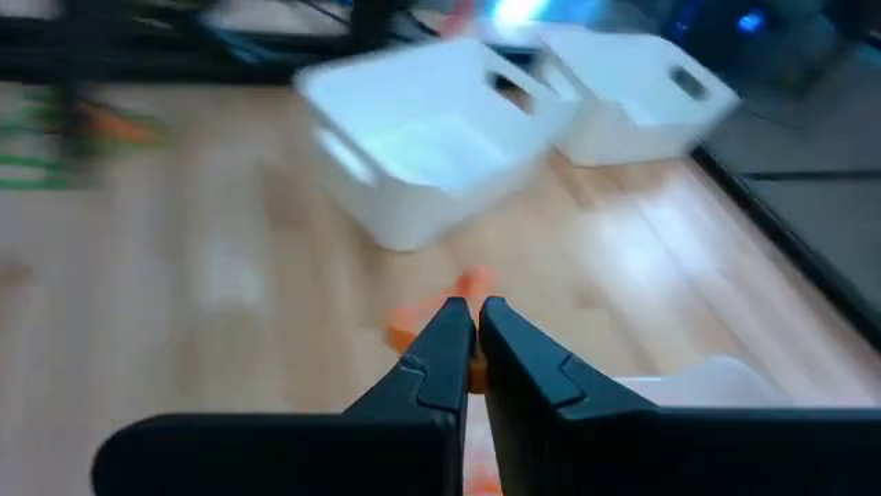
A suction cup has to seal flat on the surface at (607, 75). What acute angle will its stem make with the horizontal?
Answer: Approx. 1°
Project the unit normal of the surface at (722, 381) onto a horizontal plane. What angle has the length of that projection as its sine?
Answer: Approx. 74°
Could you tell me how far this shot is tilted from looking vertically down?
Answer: Approx. 42°
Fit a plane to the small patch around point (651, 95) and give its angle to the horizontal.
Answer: Approx. 86°
